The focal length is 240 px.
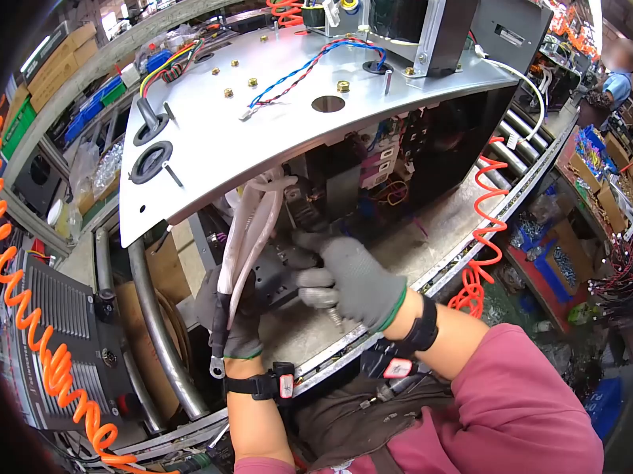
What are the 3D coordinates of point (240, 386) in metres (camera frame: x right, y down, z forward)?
(-0.106, 0.196, 0.267)

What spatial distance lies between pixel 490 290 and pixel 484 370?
3.909 feet

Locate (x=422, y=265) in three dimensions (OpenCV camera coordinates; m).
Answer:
(0.188, 0.051, 0.405)

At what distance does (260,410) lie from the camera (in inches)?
10.04

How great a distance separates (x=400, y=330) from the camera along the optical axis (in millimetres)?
225

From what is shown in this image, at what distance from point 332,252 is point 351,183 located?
0.10m

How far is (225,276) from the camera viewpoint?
0.758ft

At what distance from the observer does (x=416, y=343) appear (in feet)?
0.71

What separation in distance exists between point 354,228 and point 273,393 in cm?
31.4

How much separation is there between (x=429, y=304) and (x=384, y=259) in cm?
19.0

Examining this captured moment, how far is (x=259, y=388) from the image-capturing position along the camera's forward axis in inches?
10.51

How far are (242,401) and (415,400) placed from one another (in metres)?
0.35

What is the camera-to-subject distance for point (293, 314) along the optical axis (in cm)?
38.9

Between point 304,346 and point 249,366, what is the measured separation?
111 mm

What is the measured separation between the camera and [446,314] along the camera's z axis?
9.35 inches

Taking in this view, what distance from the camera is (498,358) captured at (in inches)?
6.45

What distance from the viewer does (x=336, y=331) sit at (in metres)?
0.37

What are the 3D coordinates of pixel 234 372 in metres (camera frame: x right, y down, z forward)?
(-0.114, 0.177, 0.273)
